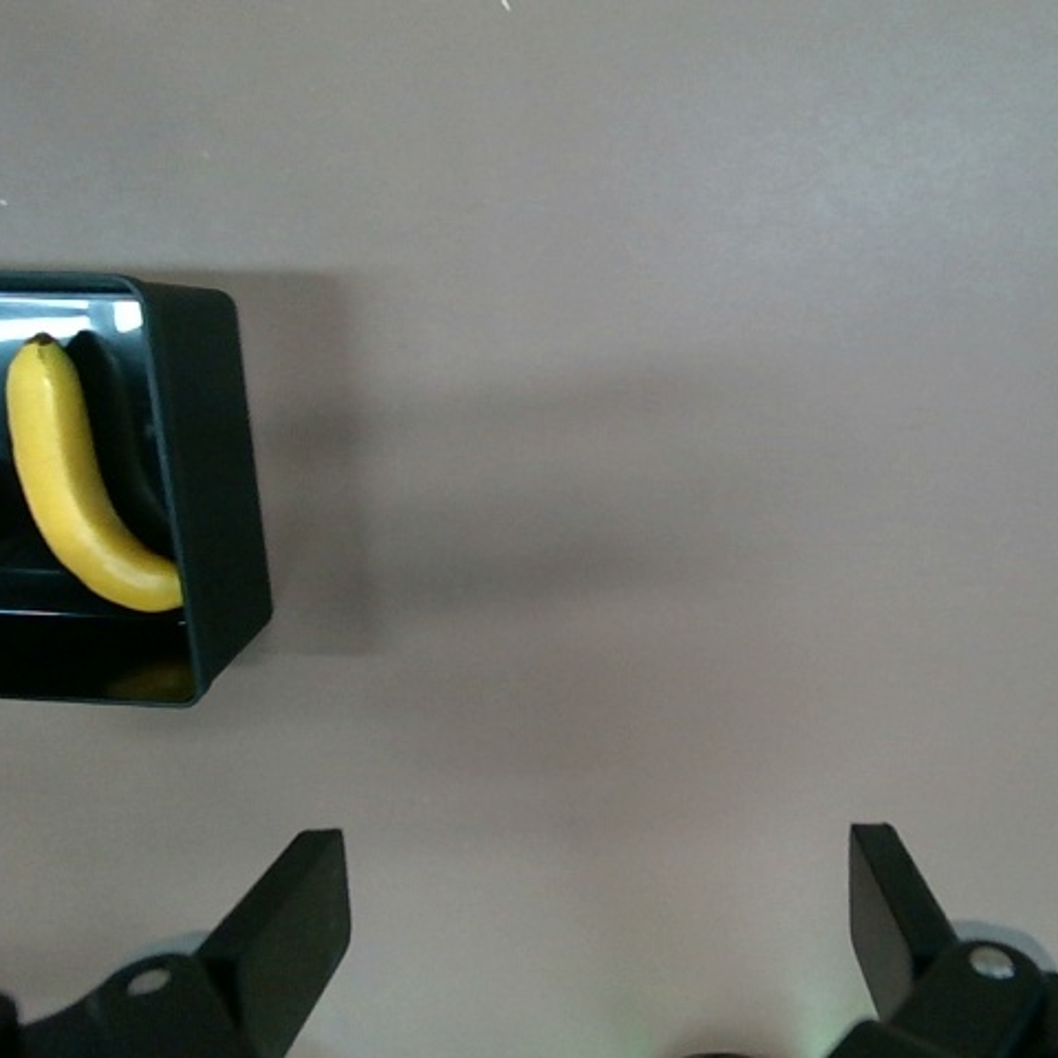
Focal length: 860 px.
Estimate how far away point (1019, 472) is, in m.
0.513
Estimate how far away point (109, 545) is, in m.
0.537
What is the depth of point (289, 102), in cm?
48.6
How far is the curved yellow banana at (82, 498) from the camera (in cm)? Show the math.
True span: about 16.6 cm
Edges: (13, 362), (139, 610)
Span in pixels = sqrt((139 - 13)^2 + (610 - 362)^2) = 278 px
Depth = focal length * true span / span in pixels = 860 * 16.6 / 278 = 51.4 cm
